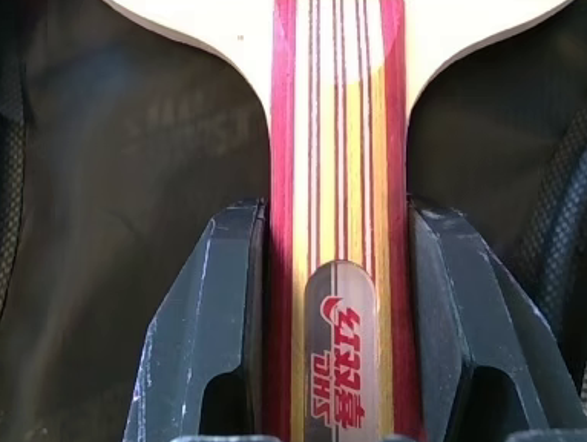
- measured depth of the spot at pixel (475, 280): 3.5 in
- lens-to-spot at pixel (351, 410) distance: 3.9 in
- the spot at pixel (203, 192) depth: 4.9 in
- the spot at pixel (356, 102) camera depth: 4.3 in
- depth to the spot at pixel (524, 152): 4.8 in
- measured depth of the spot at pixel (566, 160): 4.7 in
